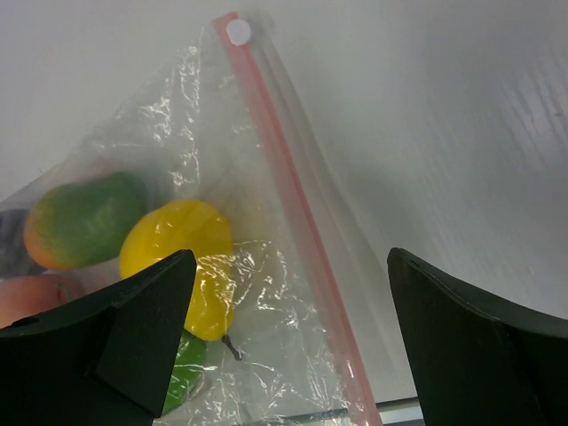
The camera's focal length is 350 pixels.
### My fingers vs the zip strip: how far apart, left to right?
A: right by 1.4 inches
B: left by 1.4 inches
A: right by 1.4 inches

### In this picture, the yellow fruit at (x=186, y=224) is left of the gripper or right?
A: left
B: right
A: left

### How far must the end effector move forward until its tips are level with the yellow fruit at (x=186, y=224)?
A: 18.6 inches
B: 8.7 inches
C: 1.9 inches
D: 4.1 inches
C: 1.9 inches

